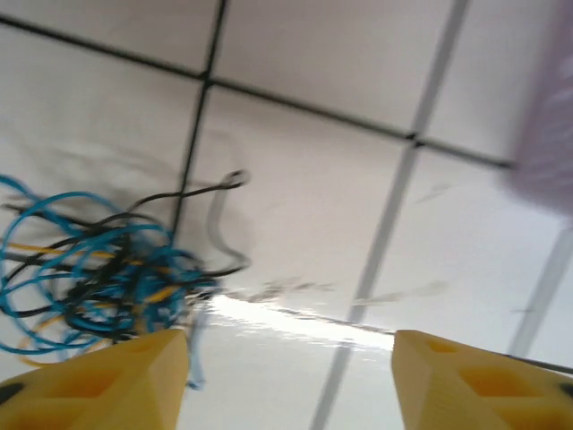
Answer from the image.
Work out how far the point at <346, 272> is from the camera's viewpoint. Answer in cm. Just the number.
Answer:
18.0
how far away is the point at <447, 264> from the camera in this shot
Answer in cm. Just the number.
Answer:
18.4
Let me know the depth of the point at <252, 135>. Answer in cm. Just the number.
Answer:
16.0
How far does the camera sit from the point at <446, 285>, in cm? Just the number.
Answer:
18.7
